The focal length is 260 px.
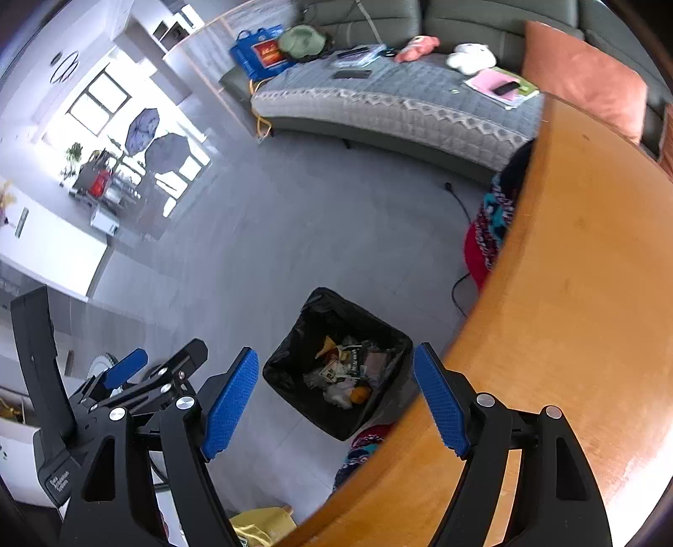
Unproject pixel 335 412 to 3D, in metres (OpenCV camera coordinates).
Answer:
(-0.005, 0.411, 0.746)

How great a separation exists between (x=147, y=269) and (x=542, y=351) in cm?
220.7

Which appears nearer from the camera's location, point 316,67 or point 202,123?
point 316,67

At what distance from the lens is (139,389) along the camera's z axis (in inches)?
4.62

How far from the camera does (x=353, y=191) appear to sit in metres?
1.15

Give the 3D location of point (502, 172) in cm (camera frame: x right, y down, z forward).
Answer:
(35.1, -23.4, 42.7)

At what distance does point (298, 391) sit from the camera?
751 millimetres

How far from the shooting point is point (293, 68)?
3.417 feet

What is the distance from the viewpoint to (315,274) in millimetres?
1061

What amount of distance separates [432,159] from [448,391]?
0.98m

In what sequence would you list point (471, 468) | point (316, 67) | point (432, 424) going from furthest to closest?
point (316, 67) → point (432, 424) → point (471, 468)

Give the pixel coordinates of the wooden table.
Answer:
[568, 295]

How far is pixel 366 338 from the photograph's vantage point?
2.686 ft

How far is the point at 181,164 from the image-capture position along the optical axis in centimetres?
210.2

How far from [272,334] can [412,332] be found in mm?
558

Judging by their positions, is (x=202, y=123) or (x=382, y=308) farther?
(x=202, y=123)

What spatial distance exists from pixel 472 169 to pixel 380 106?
0.39 meters

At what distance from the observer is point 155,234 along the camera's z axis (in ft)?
5.76
